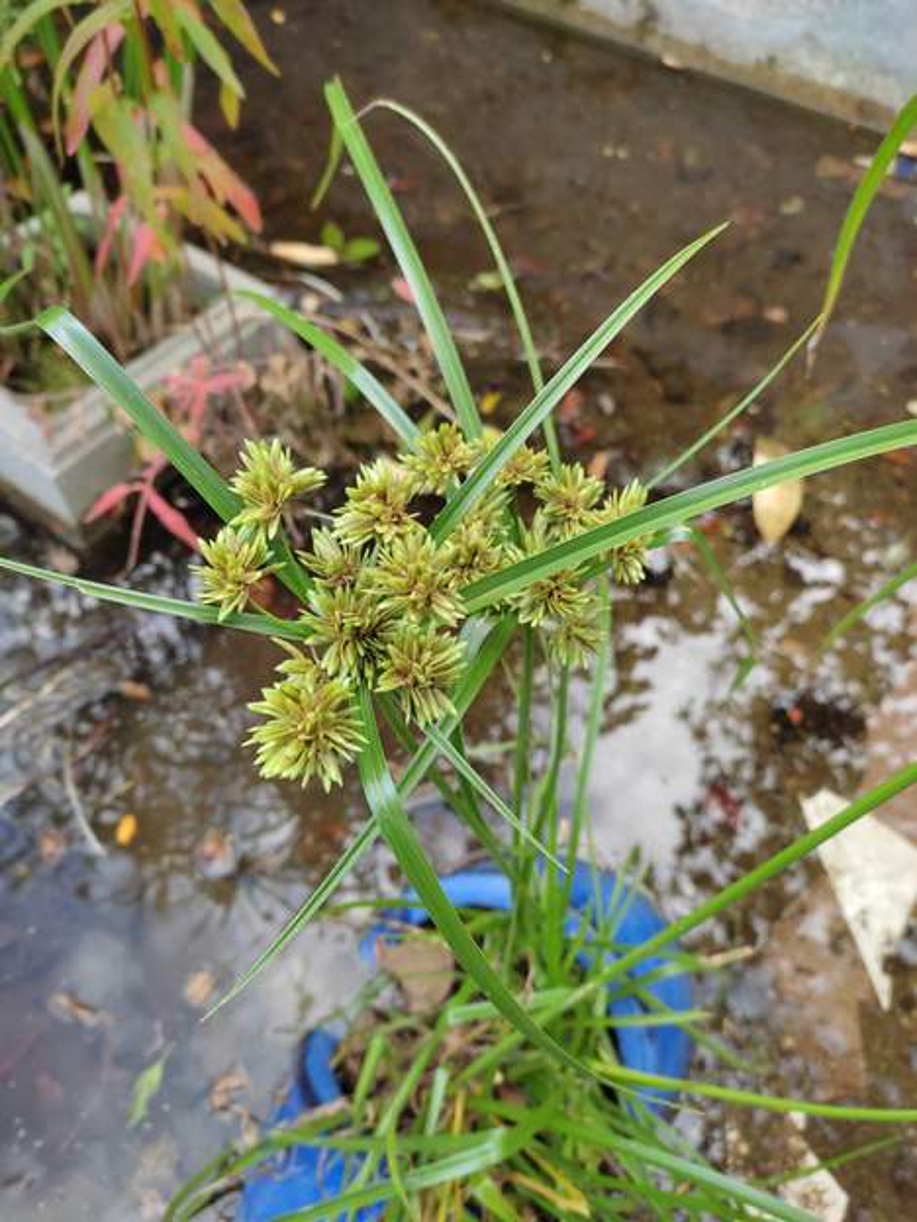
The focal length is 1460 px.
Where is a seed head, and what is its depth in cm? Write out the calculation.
Pixel: (306, 729)
Endpoints: (285, 780), (326, 678)
Size in the image = √((326 − 285)² + (780 − 678)²) = 110 px
True size ≈ 2.1 cm
Distance from the camera = focal length × true size / size in the image = 1460 × 2.1 / 110 = 27.9 cm
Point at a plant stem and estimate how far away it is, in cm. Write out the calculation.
Pixel: (588, 733)
Endpoints: (565, 901), (608, 580)
Size in the image = √((608 − 565)² + (901 − 580)²) = 324 px
True size ≈ 10.0 cm
Distance from the camera = focal length × true size / size in the image = 1460 × 10.0 / 324 = 45.1 cm
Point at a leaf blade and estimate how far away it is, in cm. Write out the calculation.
Pixel: (404, 257)
Endpoints: (334, 81), (479, 433)
Size in the image = √((479 − 334)² + (433 − 81)²) = 381 px
True size ≈ 9.1 cm
Distance from the camera = focal length × true size / size in the image = 1460 × 9.1 / 381 = 34.9 cm
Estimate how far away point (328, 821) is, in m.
0.64
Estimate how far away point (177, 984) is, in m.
0.60
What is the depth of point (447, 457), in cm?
31.9
